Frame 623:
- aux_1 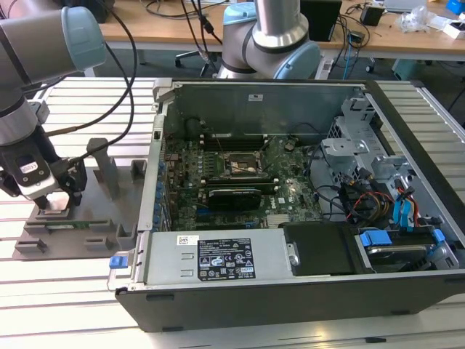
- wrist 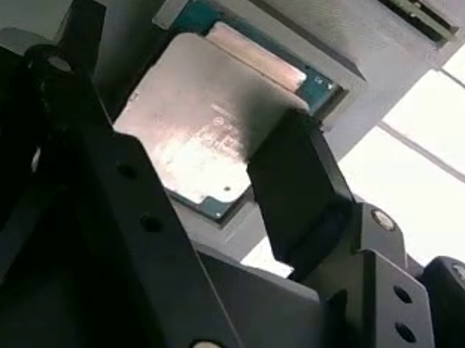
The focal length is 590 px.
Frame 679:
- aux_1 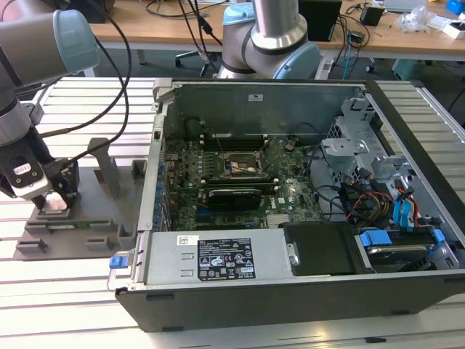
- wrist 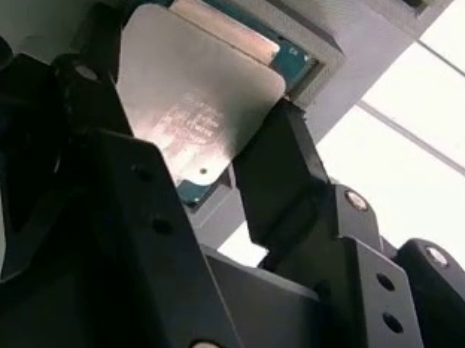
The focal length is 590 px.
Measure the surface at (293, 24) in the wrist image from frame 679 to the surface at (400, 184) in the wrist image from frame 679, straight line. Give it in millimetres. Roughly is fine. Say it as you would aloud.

seventy-five millimetres

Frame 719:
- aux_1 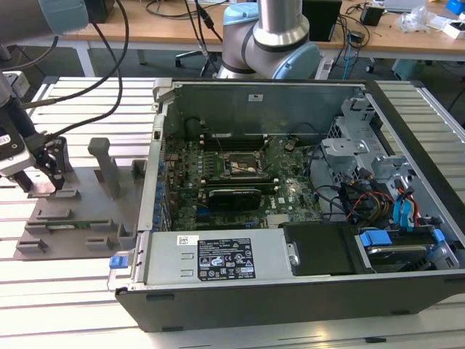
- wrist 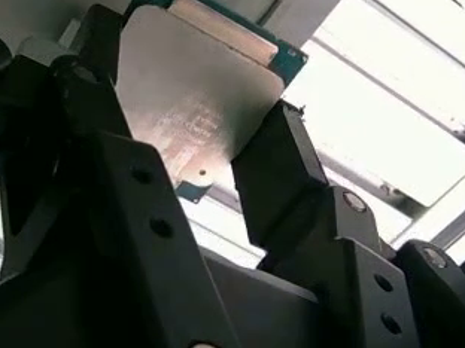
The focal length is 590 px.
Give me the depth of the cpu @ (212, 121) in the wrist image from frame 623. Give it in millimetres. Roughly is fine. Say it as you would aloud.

one hundred fifty-five millimetres

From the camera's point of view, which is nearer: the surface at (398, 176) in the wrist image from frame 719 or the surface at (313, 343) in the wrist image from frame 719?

the surface at (313, 343) in the wrist image from frame 719

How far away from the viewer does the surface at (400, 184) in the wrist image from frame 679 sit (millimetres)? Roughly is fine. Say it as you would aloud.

one hundred ninety-four millimetres

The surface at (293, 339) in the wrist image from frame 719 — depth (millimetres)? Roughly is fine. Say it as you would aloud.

eighty-six millimetres

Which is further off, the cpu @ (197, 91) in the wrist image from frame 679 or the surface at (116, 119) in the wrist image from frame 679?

the cpu @ (197, 91) in the wrist image from frame 679

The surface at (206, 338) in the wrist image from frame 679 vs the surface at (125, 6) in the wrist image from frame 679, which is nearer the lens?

the surface at (206, 338) in the wrist image from frame 679

